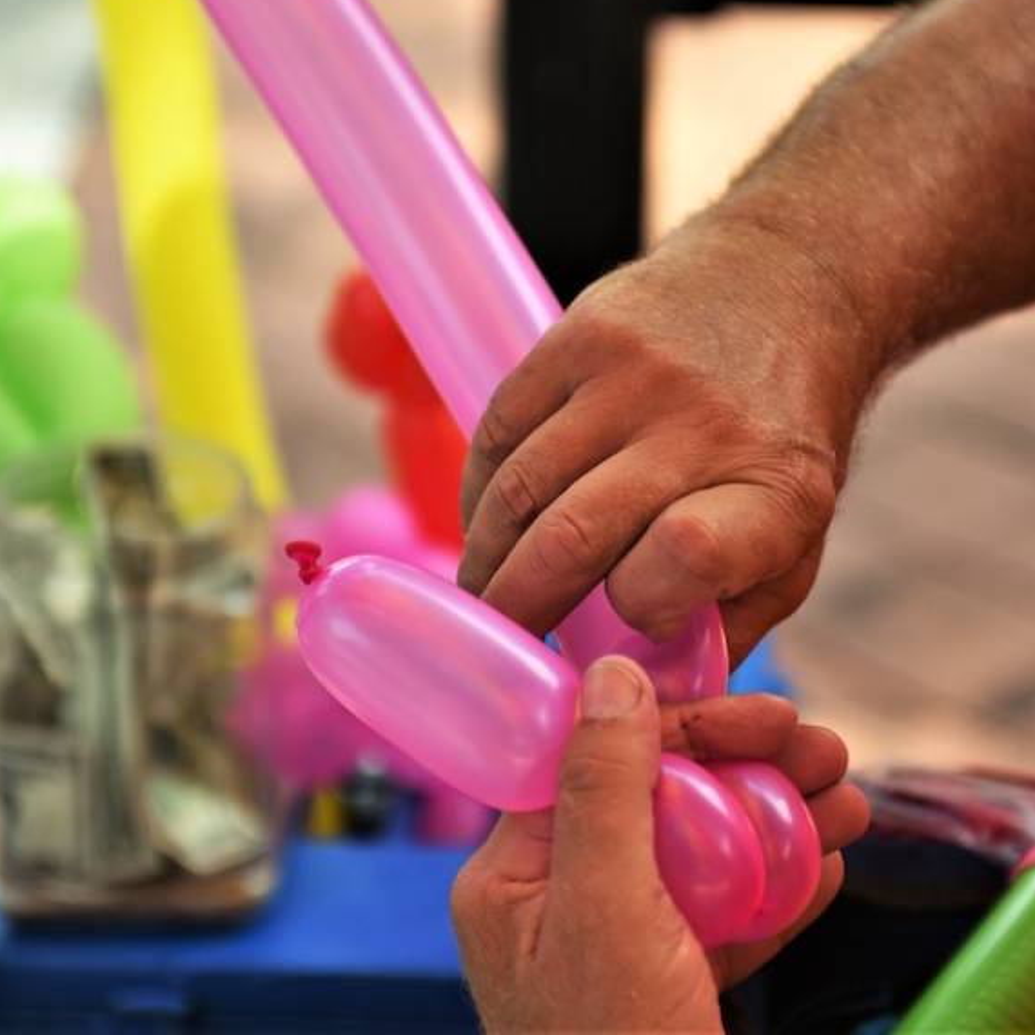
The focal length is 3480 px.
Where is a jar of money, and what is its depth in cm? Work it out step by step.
Pixel: (120, 681)
Edges: (106, 442), (135, 914)
Apparent size = √((135 - 106)² + (914 - 442)²) = 473 px
True size ≈ 24.0 cm
Distance from the camera = focal length × true size / apparent size = 3480 × 24.0 / 473 = 176.6 cm
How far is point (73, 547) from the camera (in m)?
1.754
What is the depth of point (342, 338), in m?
1.906
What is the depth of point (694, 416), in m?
1.372
